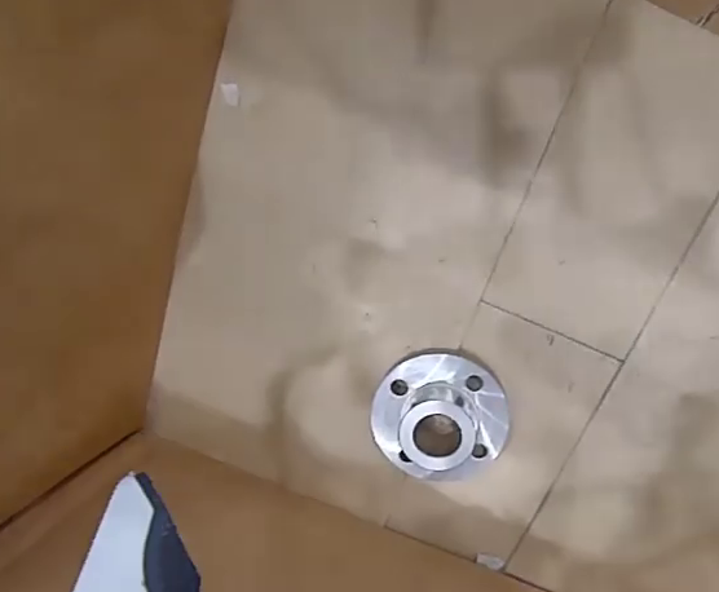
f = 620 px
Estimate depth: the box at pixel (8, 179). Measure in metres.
0.178 metres
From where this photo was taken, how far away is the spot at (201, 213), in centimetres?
26.7 centimetres
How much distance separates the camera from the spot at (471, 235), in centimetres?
24.2 centimetres
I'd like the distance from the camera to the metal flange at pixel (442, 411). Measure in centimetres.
24.7 centimetres
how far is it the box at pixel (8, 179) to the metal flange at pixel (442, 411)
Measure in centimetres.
15.4 centimetres
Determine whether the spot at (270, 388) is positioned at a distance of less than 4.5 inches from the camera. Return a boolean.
false
